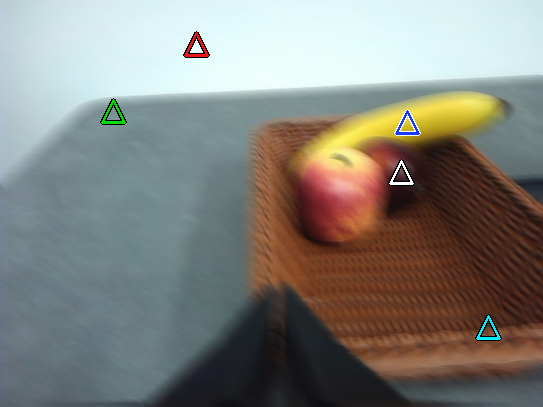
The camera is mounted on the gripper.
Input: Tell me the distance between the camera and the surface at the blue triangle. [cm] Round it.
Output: 35
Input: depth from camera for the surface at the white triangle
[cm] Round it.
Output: 32
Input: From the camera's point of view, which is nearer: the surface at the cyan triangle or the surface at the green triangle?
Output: surface at the cyan triangle
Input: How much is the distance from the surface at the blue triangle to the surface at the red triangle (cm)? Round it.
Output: 43
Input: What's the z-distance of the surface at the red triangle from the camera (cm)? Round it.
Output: 65
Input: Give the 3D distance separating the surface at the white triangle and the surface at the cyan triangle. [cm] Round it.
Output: 13
